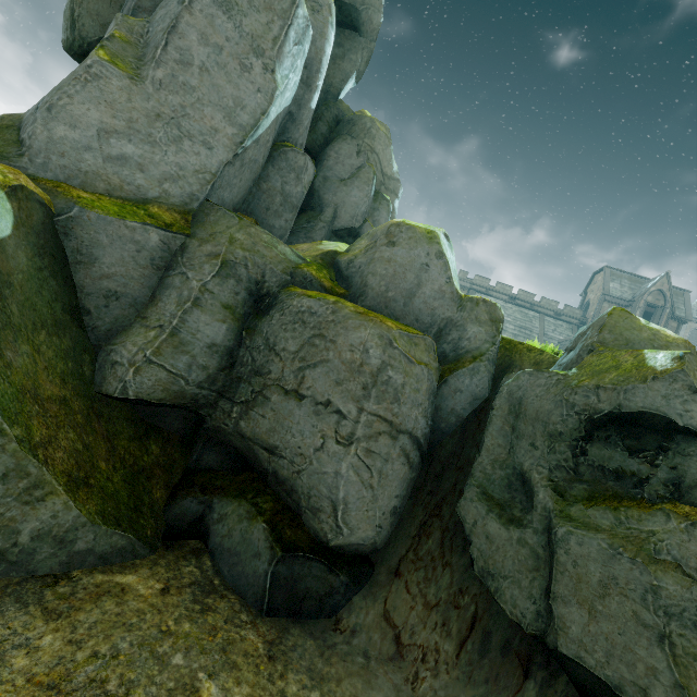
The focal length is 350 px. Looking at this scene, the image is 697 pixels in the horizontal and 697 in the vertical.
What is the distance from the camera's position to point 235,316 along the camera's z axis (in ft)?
25.1

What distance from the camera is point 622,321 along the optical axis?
20.8ft

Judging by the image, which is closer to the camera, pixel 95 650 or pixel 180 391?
pixel 95 650

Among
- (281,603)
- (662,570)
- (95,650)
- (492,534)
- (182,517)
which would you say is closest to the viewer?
(662,570)

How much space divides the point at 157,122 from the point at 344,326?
6636 millimetres

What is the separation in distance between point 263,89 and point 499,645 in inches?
523

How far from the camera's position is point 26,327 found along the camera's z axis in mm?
5773

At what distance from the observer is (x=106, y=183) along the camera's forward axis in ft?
25.3

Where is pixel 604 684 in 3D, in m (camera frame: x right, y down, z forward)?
(2.99, 3.91, 4.06)

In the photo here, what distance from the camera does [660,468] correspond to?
15.6 ft

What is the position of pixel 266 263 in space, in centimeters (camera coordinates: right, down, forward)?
(-190, -198, 806)

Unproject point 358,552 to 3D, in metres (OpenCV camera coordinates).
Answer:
(0.21, 4.14, 7.07)

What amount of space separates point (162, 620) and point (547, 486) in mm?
6301

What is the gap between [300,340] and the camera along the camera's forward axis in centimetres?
749

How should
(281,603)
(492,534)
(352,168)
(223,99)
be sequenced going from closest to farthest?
(492,534) < (281,603) < (223,99) < (352,168)

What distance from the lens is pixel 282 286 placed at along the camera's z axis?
8.26m

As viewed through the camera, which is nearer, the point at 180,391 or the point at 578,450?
the point at 578,450

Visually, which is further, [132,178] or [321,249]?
[321,249]

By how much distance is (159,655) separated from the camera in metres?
4.81

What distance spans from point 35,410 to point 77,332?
1811 millimetres

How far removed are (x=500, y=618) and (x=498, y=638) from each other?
0.30 metres

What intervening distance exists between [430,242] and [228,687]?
905 centimetres

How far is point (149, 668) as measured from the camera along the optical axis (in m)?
4.59
